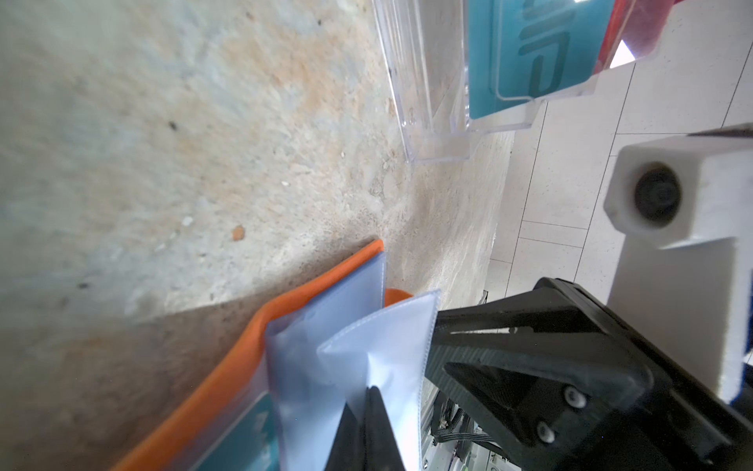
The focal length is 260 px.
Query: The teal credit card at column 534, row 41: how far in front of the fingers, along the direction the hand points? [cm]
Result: About 7.3 cm.
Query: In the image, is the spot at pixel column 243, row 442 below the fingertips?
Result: Yes.
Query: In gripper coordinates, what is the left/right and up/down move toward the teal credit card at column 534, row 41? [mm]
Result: It's 74 mm right and 112 mm up.
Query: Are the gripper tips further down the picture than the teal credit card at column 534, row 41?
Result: Yes.
